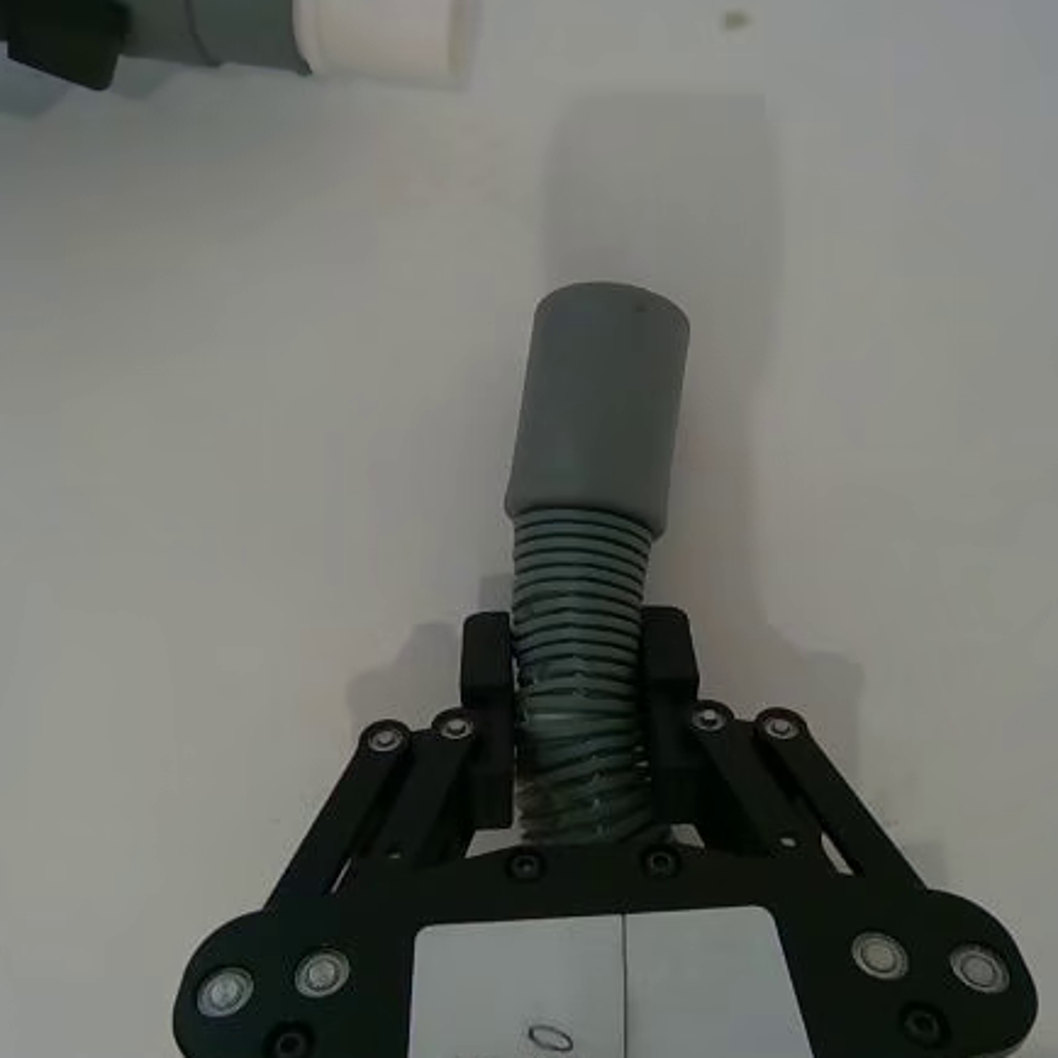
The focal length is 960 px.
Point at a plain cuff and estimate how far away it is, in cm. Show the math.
Location: (605, 410)
Edges: (586, 507), (614, 284)
Span in the image = √((614 - 586)² + (507 - 284)²) = 225 px
Actual span ≈ 4.0 cm
Depth = focal length × actual span / span in the image = 960 × 4.0 / 225 = 17.1 cm
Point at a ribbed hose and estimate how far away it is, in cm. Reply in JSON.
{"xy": [581, 600], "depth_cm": 16.0}
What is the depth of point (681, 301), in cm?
16.7
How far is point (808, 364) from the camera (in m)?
0.16
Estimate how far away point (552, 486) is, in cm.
16.1
